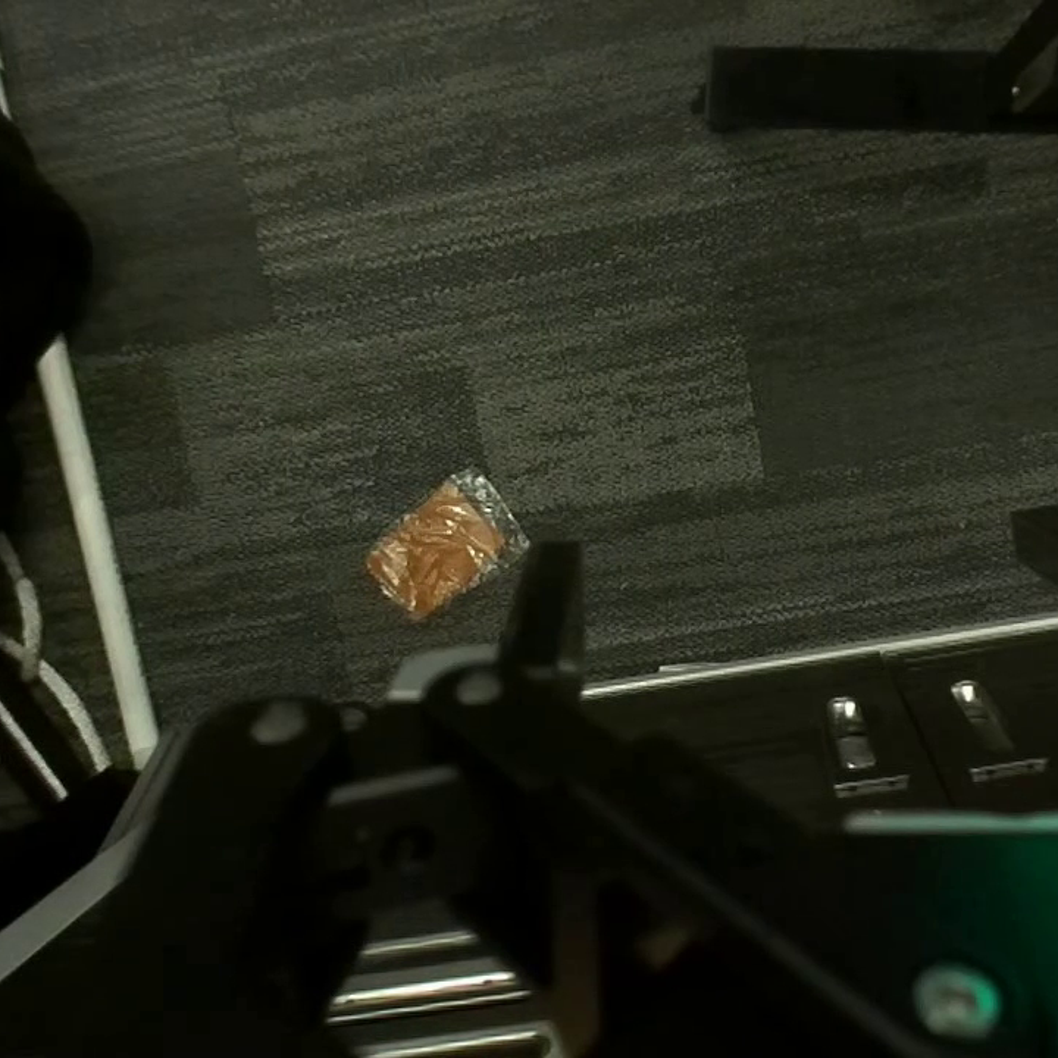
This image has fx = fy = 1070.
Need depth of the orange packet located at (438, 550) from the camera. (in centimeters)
125 cm

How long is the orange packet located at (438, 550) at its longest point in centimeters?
18 cm

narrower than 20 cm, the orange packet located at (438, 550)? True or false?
True

